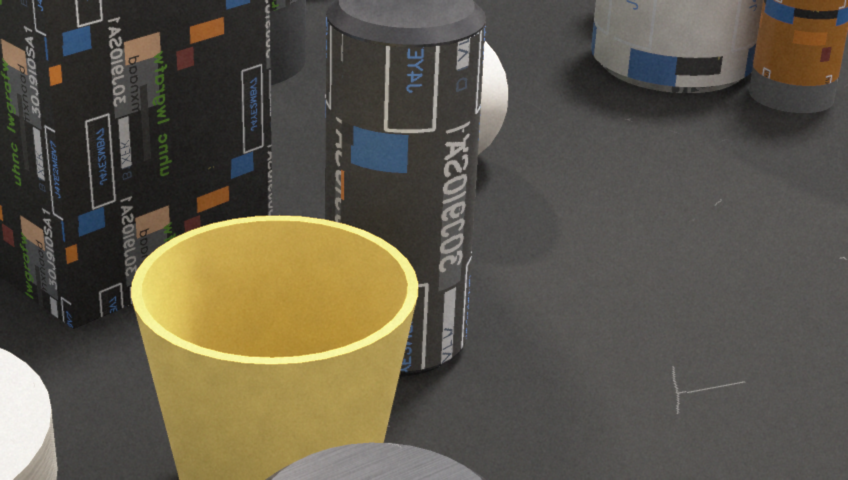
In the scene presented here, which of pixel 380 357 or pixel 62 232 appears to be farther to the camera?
pixel 62 232

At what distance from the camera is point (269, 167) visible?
59.8 cm

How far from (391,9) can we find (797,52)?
322mm

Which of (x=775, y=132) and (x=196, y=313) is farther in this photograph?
(x=775, y=132)

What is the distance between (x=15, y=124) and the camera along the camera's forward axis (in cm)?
53.4

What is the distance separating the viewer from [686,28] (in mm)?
748

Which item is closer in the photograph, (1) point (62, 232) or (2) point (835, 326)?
(1) point (62, 232)

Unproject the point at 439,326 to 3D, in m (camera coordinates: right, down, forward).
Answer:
(0.006, 0.031, 0.528)

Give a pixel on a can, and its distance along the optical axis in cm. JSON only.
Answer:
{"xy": [409, 148], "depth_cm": 48.8}

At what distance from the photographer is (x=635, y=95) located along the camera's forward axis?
2.516 ft

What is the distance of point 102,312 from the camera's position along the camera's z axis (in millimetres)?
563

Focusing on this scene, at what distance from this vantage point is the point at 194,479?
1.455ft

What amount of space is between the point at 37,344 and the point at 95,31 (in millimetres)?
119

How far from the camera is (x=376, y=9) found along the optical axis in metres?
0.485

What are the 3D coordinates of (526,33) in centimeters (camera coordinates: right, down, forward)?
(5.8, -11.6, 83.7)

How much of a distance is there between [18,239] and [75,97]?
0.075 metres

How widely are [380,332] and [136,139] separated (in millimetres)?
168

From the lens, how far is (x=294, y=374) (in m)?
0.405
